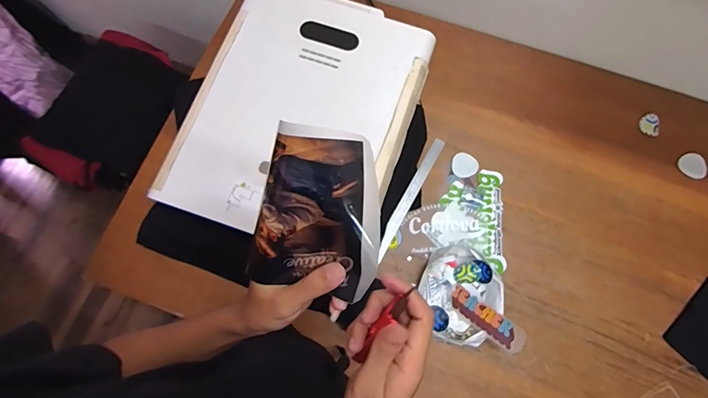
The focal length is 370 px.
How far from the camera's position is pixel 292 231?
291 mm

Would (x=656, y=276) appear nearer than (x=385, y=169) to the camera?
No

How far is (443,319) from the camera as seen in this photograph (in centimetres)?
76.3

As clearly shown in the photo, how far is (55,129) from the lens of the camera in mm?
1293

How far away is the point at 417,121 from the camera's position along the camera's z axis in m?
0.837

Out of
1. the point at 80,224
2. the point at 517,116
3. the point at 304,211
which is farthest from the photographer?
the point at 80,224

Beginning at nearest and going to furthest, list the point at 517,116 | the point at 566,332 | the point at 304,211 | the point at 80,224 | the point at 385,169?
1. the point at 304,211
2. the point at 385,169
3. the point at 566,332
4. the point at 517,116
5. the point at 80,224

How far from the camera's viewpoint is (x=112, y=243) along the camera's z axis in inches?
31.61

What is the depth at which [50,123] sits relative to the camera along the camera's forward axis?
4.108 ft

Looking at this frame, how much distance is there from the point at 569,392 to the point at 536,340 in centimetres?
11.4

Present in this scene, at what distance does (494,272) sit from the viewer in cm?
76.2

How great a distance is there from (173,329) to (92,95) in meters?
1.251

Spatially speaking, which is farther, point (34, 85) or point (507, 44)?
point (34, 85)

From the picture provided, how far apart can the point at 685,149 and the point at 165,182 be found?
1147 mm

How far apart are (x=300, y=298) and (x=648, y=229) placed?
88.5 cm

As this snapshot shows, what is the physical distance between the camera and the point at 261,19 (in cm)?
76.0

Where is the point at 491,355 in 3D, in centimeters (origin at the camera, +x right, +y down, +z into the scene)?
(28.1, 32.1, 76.8)

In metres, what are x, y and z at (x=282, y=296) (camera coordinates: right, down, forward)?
(-0.058, 0.079, 0.305)

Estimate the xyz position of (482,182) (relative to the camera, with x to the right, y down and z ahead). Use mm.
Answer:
(294, -37, 857)

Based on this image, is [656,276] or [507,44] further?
[507,44]

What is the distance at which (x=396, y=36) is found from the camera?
76.5cm

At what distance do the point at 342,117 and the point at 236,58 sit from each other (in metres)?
0.245

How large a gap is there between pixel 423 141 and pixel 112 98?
1.131m
